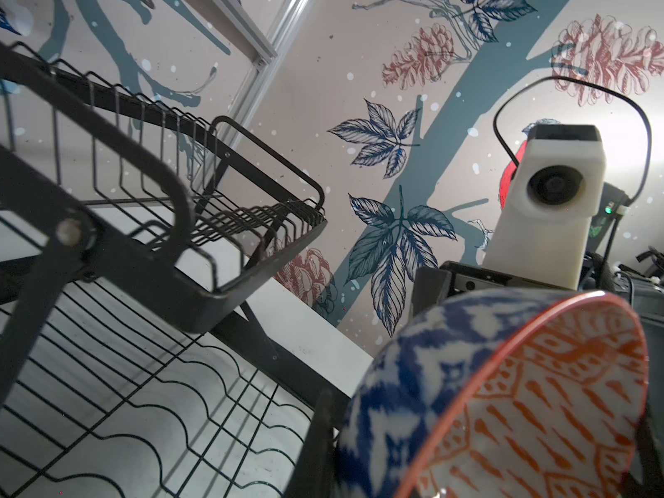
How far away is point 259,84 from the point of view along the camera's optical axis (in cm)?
70.7

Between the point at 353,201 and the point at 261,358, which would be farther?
the point at 353,201

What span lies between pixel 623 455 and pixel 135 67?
0.683m

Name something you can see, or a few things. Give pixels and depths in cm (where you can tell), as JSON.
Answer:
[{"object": "patterned bowl", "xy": [532, 409], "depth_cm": 11.3}, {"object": "dish rack", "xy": [208, 285]}]

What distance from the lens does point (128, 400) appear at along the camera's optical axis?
0.283m

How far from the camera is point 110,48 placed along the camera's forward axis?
439mm

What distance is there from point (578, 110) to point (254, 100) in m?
0.746

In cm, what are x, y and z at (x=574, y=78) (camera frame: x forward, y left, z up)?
(55.7, -51.8, 34.0)

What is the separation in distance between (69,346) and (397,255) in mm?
598

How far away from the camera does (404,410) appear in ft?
0.198

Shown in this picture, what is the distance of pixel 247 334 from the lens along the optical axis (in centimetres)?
40.5

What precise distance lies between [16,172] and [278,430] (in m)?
0.348

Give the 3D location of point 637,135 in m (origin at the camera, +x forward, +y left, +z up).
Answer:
(0.545, -0.643, 0.225)

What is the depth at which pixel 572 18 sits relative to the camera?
1.777 feet

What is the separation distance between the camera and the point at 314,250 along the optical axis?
0.756 m

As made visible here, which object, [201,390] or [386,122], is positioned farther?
[386,122]

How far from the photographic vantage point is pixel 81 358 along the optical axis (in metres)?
0.290

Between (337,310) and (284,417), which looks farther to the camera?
(337,310)
